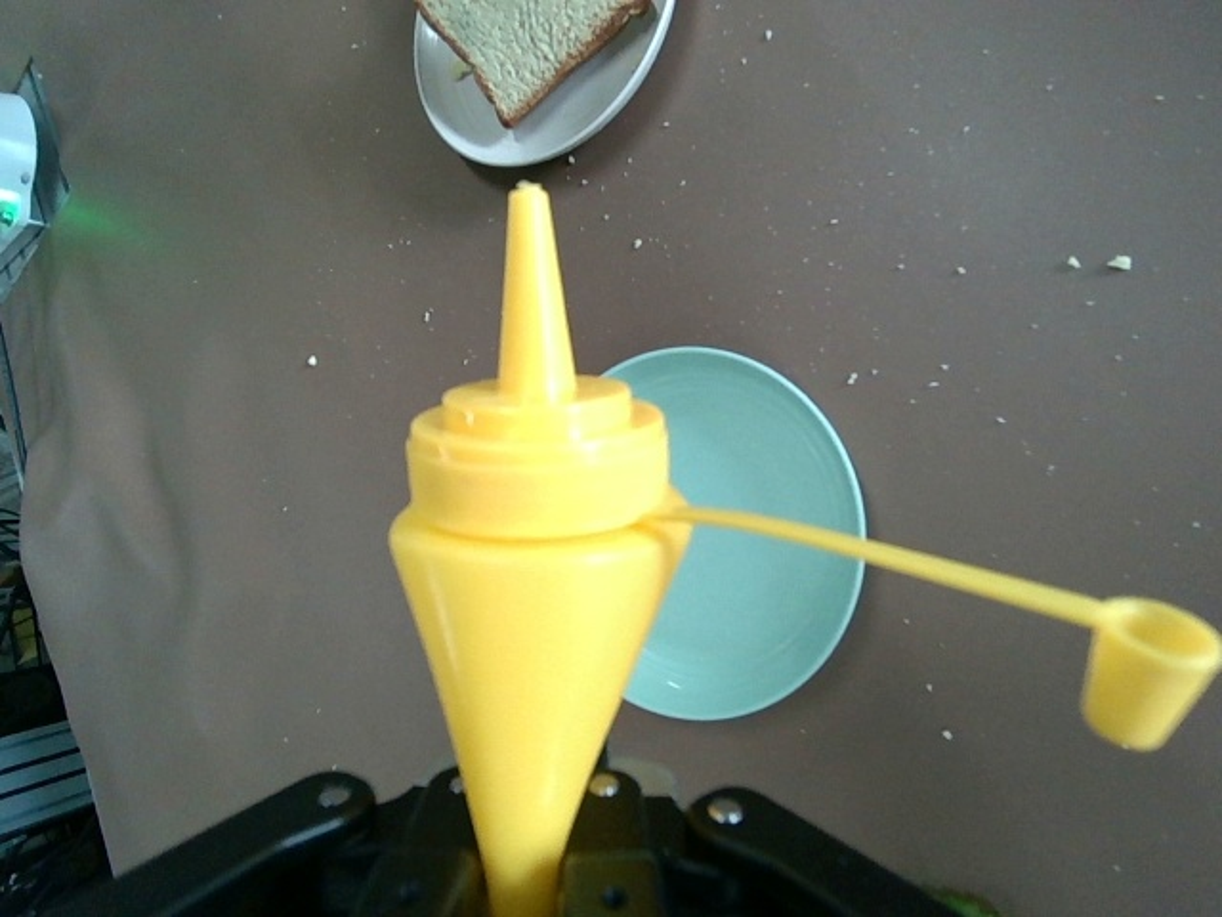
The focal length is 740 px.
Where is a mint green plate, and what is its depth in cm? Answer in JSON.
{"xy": [757, 610], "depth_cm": 39.4}
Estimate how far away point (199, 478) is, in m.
0.664
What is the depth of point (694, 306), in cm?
42.1
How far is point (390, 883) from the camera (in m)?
0.089
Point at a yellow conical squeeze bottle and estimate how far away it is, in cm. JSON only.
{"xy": [537, 568], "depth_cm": 9.3}
